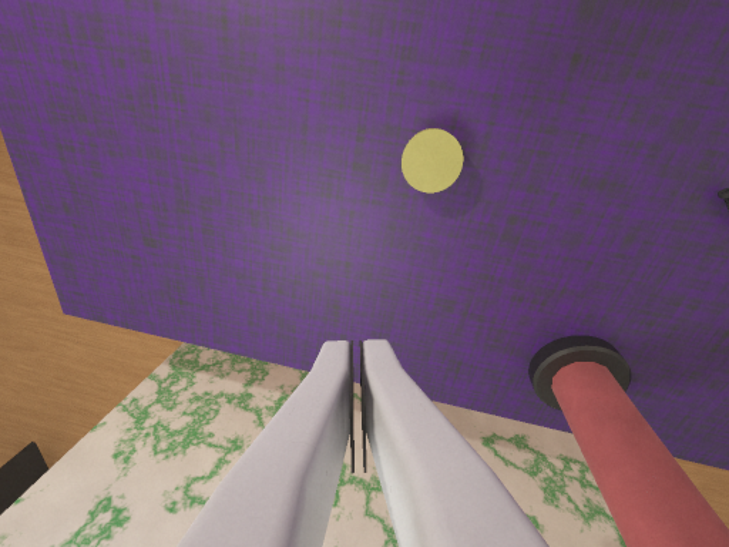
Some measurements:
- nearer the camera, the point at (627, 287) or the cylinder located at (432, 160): the cylinder located at (432, 160)
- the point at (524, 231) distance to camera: 29.4cm
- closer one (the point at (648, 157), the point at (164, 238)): the point at (648, 157)
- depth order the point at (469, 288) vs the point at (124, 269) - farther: the point at (124, 269)
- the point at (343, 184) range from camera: 30.2cm
